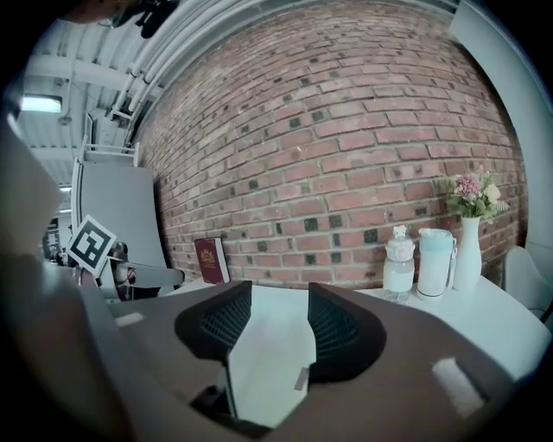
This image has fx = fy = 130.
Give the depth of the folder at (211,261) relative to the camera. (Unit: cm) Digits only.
52

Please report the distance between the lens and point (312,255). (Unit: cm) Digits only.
41

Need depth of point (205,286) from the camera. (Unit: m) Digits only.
0.52

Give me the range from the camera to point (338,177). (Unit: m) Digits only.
0.36

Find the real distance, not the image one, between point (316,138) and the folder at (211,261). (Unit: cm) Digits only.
63

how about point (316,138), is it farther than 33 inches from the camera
no

